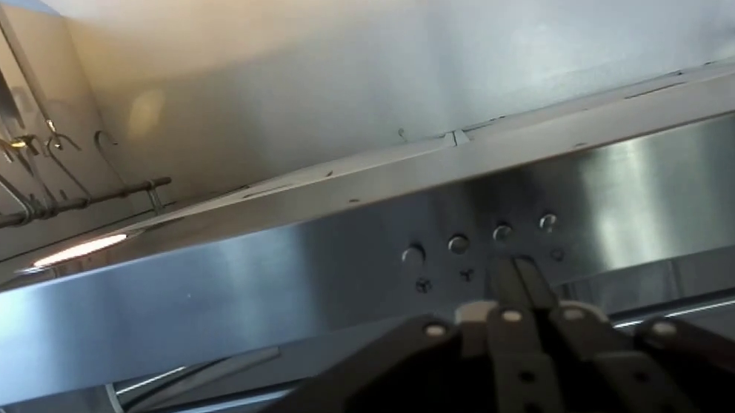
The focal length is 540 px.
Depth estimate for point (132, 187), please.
63.1 cm
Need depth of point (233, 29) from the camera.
68.2 cm
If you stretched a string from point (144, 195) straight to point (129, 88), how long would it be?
14.7 cm
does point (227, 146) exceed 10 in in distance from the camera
yes
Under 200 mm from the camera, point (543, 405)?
yes
